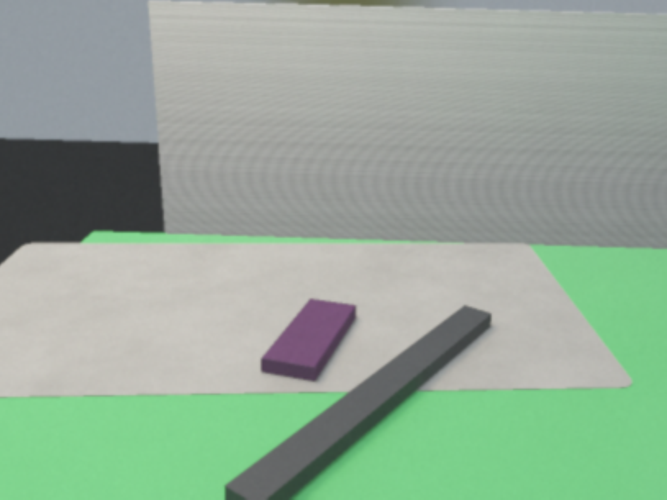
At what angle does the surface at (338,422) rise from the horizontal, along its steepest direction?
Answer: 0 degrees.
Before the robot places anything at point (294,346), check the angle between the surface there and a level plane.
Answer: 0 degrees.
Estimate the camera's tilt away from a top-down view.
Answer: 68 degrees.
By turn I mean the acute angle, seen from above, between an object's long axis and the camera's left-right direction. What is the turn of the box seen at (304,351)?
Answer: 72 degrees.
